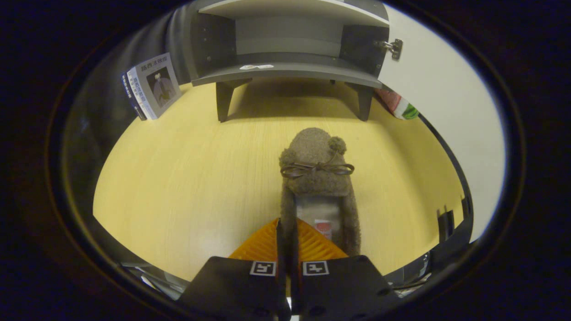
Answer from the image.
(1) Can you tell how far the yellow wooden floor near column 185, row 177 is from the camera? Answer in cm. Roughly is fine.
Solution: 22 centimetres
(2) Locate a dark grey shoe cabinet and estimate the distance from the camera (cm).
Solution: column 285, row 69, 20 centimetres
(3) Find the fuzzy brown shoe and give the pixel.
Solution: column 318, row 175
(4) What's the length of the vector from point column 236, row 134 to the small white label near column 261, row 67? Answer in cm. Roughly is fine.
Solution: 15 centimetres
